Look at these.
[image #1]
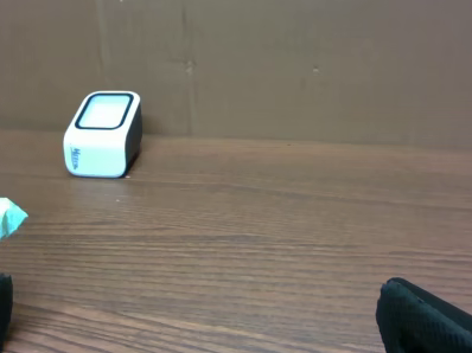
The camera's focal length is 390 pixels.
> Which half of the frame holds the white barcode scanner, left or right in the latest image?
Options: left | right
left
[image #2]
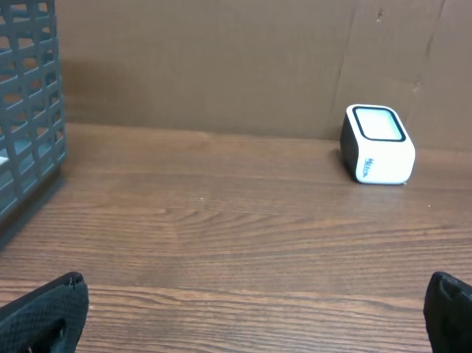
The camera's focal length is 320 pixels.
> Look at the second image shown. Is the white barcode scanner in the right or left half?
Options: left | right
right
